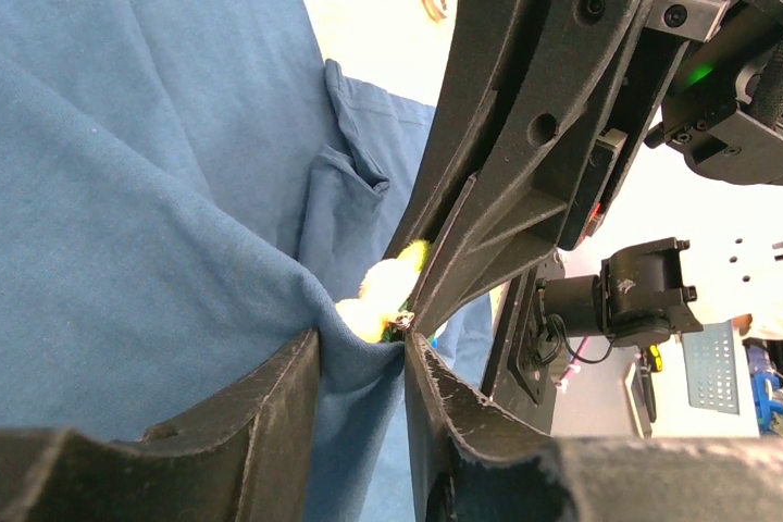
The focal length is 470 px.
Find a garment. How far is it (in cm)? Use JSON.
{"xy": [114, 218], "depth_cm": 16.4}
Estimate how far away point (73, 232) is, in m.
0.157
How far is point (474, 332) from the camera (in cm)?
38.0
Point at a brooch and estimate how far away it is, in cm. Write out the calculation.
Pixel: (384, 294)
Endpoints: (354, 334), (424, 264)
Span in pixels = sqrt((424 - 354)^2 + (334 - 264)^2) = 99 px
Actual span ≈ 3.3 cm
Distance = focal length * actual span / span in pixels = 470 * 3.3 / 99 = 15.7 cm
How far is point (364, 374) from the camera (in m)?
0.147
